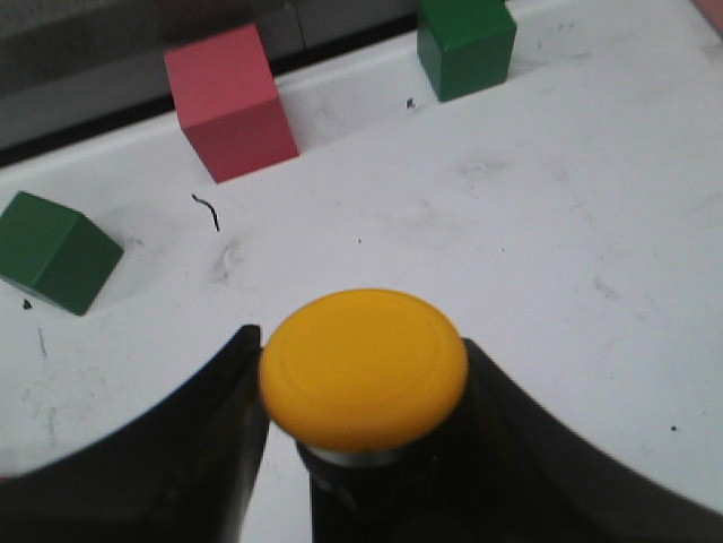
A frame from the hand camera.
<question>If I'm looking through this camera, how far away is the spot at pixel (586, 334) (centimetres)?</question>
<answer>30.4 cm</answer>
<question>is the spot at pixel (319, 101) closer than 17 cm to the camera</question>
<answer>nope</answer>
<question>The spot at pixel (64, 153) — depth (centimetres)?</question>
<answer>39.4 cm</answer>
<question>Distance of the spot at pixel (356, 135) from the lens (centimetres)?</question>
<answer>37.8 cm</answer>
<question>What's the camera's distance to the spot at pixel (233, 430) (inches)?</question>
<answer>3.6 in</answer>
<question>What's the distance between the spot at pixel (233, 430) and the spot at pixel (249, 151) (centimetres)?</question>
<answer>28.1 cm</answer>
